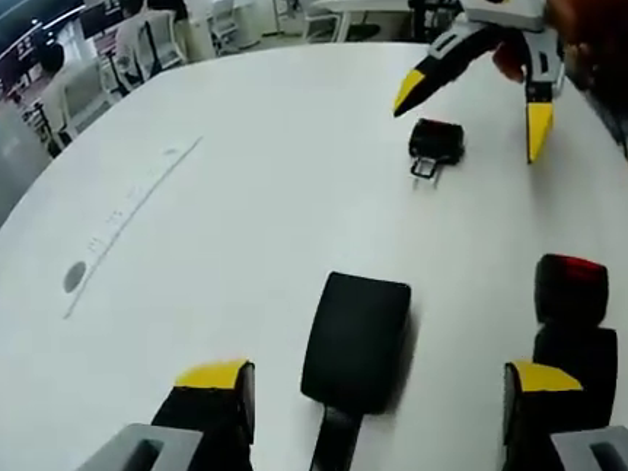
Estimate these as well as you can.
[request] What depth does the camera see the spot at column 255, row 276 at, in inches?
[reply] 8.8 inches
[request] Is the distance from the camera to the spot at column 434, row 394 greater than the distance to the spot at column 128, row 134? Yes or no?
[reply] no
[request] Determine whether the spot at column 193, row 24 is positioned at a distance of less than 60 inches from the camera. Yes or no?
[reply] no
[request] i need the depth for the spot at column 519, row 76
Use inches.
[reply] 9.0 inches
